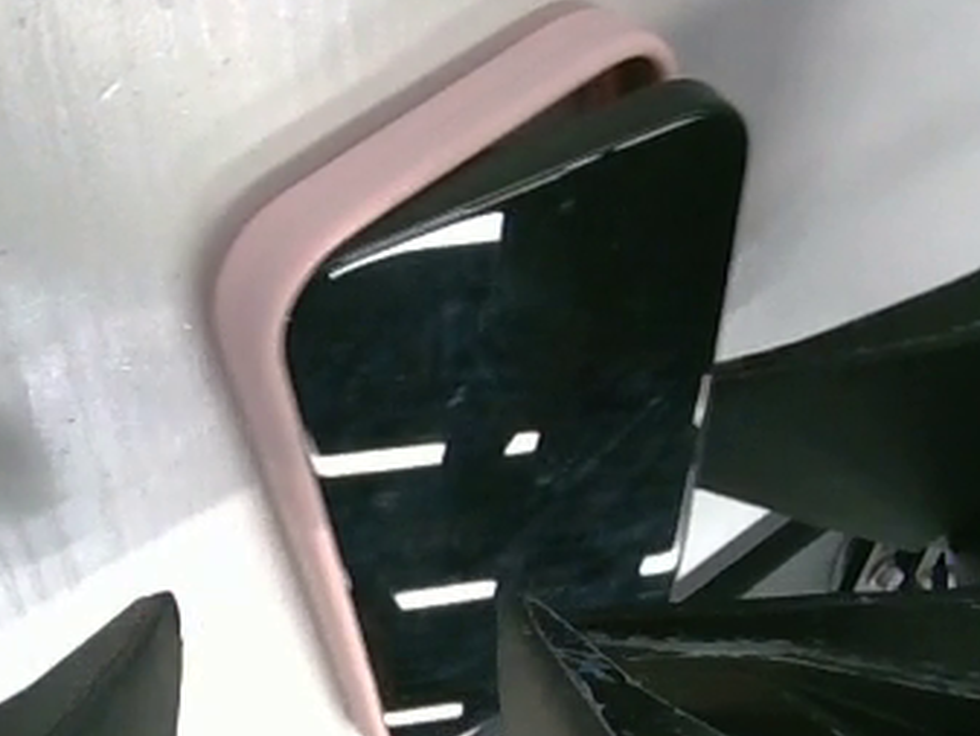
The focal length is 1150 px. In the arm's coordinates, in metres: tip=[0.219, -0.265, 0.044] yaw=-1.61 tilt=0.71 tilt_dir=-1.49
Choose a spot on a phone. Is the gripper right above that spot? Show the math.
Phone: at (533, 400)
Going straight down, the gripper lands at: (205, 493)
Error right in the picture: about 0.043 m
Error up in the picture: about 0.009 m
Picture right, in the arm's axes = (cos(yaw), sin(yaw)) = (cos(-1.61), sin(-1.61)) = (-0.039, -0.999)
Picture up, in the arm's axes = (-sin(yaw), cos(yaw)) = (0.999, -0.039)
Move = error right * picture right + error up * picture up = 0.043 * (-0.039, -0.999) + 0.009 * (0.999, -0.039) = (0.007, -0.043) m
Target = tip + move = (0.219, -0.265) + (0.007, -0.043) = (0.226, -0.308) m
Distance to move = sqrt(0.007^2 + (-0.043)^2) = 0.044 m
Lined up (within 0.02 m)? 0.044 >= 0.02, so no
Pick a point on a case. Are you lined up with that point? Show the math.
Case: at (286, 356)
Going straight down, the gripper lands at: (205, 493)
Error right in the picture: about 0.007 m
Error up in the picture: about 0.029 m
Picture right, in the arm's axes = (cos(yaw), sin(yaw)) = (cos(-1.61), sin(-1.61)) = (-0.039, -0.999)
Picture up, in the arm's axes = (-sin(yaw), cos(yaw)) = (0.999, -0.039)
Move = error right * picture right + error up * picture up = 0.007 * (-0.039, -0.999) + 0.029 * (0.999, -0.039) = (0.029, -0.008) m
Target = tip + move = (0.219, -0.265) + (0.029, -0.008) = (0.248, -0.273) m
Distance to move = sqrt(0.029^2 + (-0.008)^2) = 0.030 m
Lined up (within 0.02 m)? 0.030 >= 0.02, so no
